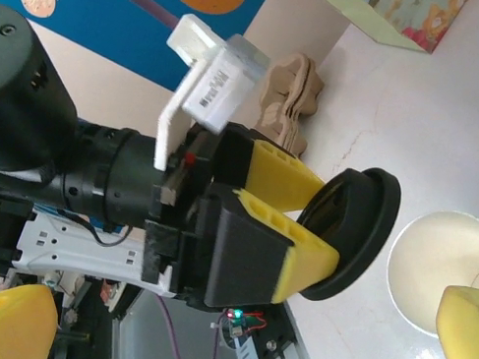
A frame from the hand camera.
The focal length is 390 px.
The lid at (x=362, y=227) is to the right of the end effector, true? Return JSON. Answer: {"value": true}
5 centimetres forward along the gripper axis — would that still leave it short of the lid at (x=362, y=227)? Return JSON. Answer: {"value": true}
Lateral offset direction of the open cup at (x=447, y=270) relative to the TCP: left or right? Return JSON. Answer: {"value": "right"}
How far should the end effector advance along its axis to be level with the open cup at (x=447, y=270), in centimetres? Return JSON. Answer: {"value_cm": 18.5}
